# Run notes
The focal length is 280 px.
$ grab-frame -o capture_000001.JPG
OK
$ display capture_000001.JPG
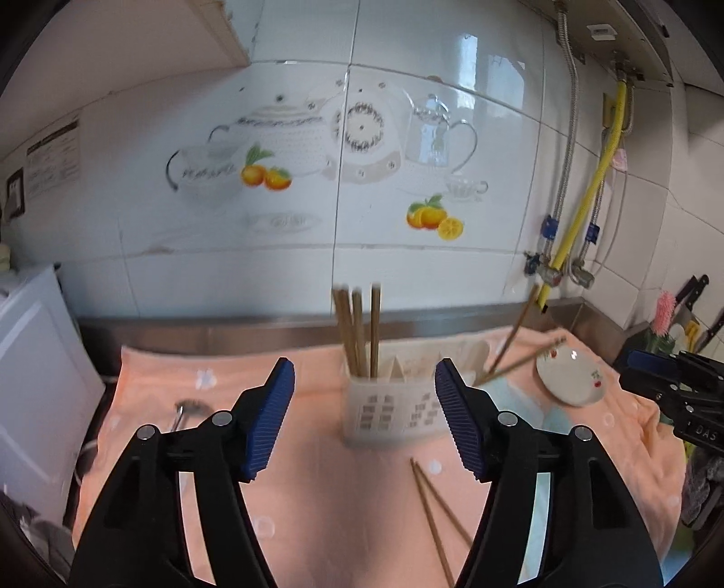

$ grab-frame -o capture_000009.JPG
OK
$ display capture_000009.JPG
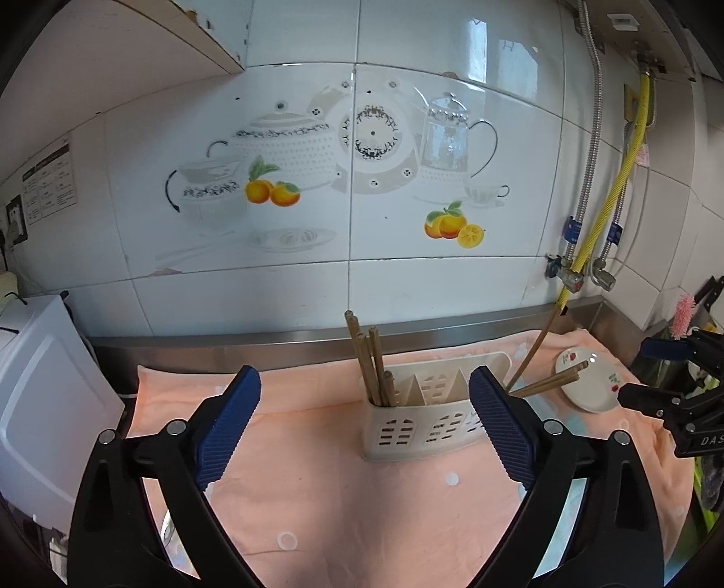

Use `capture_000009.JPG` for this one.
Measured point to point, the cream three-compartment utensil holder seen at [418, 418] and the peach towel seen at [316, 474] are 16.9 cm apart.
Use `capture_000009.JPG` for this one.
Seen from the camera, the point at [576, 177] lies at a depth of 35.4 cm.
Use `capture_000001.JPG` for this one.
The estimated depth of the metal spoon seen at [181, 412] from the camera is 30.3 cm.
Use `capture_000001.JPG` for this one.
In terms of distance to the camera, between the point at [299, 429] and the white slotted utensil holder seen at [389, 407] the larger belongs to the point at [299, 429].
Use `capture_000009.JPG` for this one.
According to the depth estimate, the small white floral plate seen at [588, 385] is 42.1 cm from the camera.
